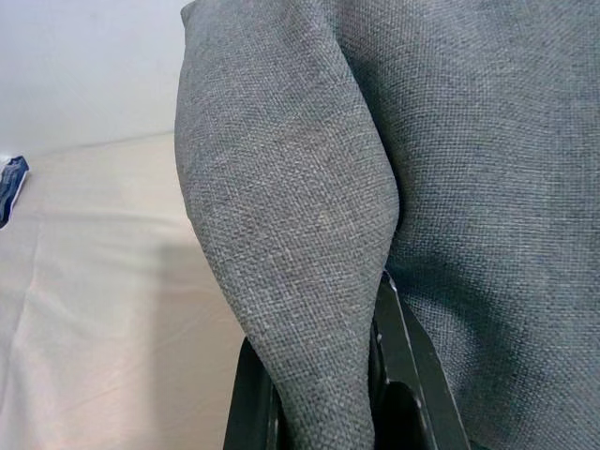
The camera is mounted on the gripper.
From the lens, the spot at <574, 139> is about 0.086 metres away.
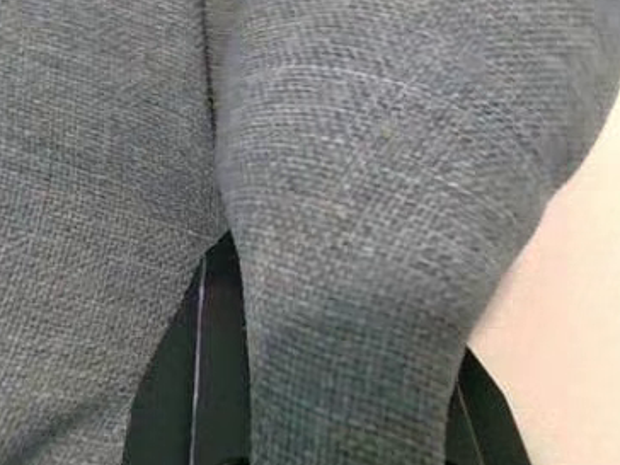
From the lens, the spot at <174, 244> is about 0.101 metres away.
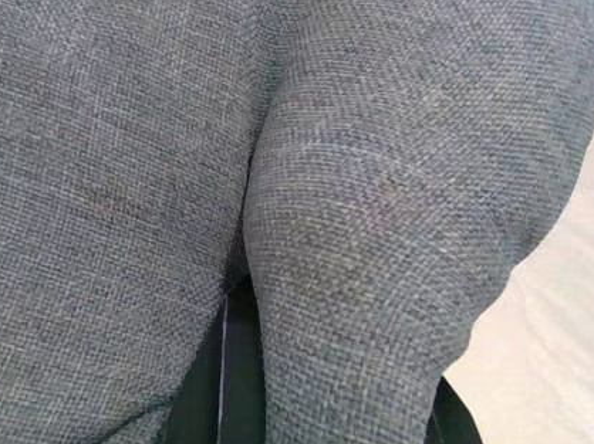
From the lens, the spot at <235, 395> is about 0.069 metres away.
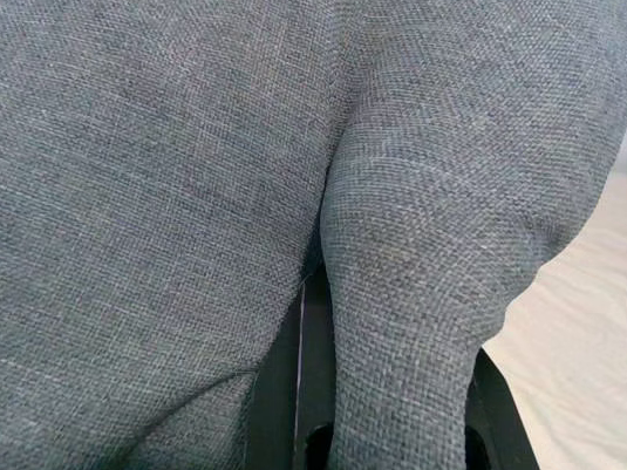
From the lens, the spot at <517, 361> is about 0.515 metres away.
